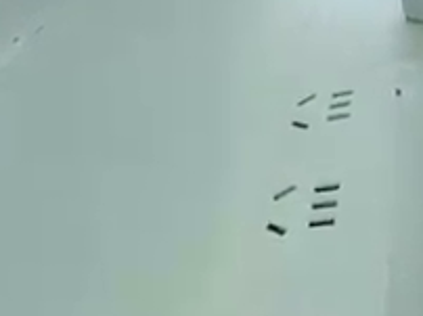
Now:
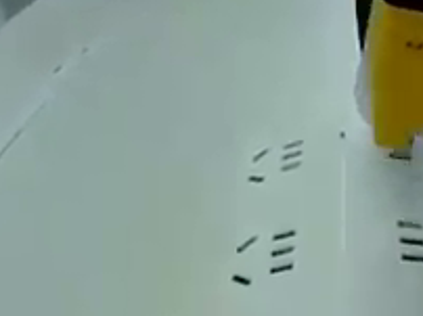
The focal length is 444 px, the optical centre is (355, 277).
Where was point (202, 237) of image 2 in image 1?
[180, 221]
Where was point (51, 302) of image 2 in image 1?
[24, 315]
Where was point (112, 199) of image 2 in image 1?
[71, 193]
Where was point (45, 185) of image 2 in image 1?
out of view
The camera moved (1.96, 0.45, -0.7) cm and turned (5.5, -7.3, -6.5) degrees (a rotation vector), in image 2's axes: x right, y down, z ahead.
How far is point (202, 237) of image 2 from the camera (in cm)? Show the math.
Match in image 1: (180, 221)
Lens distortion: too large to triangulate
Estimated depth: about 17.8 cm
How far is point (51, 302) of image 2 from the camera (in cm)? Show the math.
Match in image 1: (24, 315)
Lens distortion: too large to triangulate
Estimated depth: about 16.7 cm
